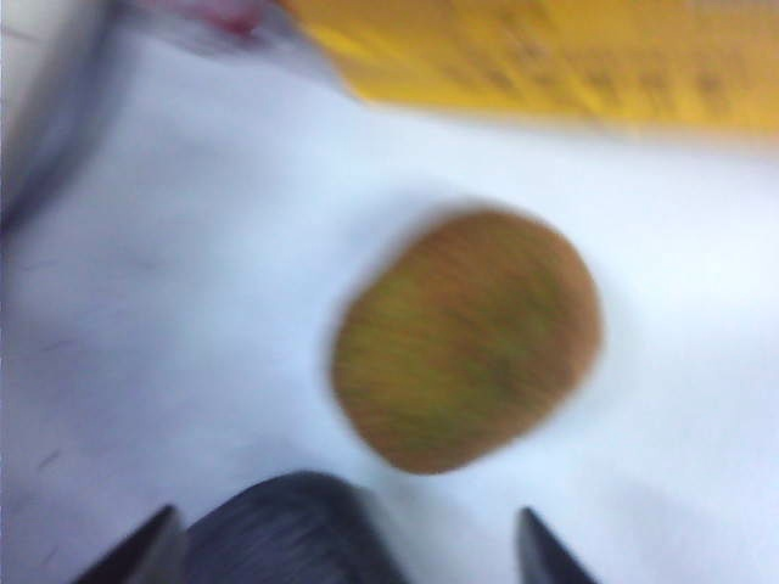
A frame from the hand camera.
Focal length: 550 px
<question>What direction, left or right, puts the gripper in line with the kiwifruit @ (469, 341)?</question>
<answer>Right</answer>
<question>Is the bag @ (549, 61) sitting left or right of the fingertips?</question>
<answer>Right</answer>
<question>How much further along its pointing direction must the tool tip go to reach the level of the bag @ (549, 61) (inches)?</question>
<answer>2.9 in</answer>
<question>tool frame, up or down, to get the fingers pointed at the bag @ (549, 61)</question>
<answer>Up</answer>
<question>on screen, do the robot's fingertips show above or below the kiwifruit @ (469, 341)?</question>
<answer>Below</answer>
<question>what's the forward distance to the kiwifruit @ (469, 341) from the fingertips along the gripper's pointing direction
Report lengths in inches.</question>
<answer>1.3 in</answer>
